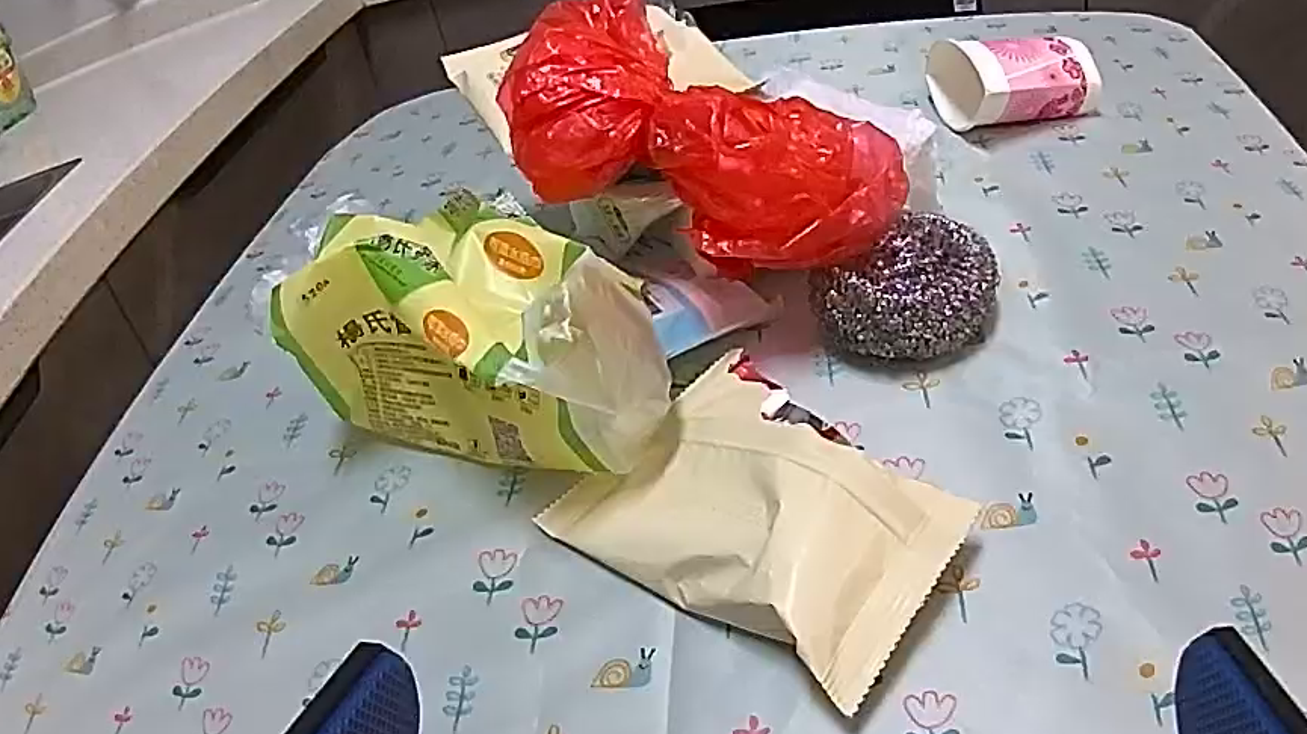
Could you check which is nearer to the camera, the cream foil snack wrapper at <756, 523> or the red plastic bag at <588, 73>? The cream foil snack wrapper.
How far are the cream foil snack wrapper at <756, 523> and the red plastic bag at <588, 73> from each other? ~18.0 cm.
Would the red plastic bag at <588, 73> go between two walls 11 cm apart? Yep.
